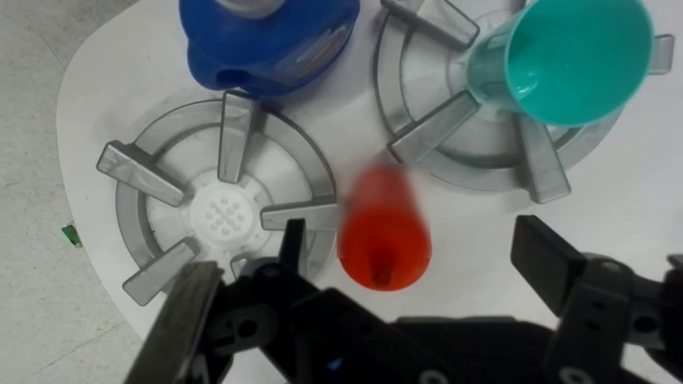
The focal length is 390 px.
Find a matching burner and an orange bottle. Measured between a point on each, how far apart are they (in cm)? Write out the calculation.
Matching burner: pixel (237, 142), depth ~ 20.5 cm
Orange bottle: pixel (384, 234), depth ~ 13.2 cm
Offset in the image plane ~ 8.0 cm
Depth offset = 20.5 - 13.2 = 7.3 cm
Distance = sqrt(offset in the image plane**2 + depth offset**2) = sqrt(8.0**2 + 7.3**2) = 10.8 cm
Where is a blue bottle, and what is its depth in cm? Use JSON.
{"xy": [267, 48], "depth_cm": 12.3}
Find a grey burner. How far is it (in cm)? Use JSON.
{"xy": [435, 128], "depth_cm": 19.6}
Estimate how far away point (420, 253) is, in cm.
13.2
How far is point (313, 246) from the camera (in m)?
0.23
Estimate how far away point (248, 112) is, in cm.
20.0
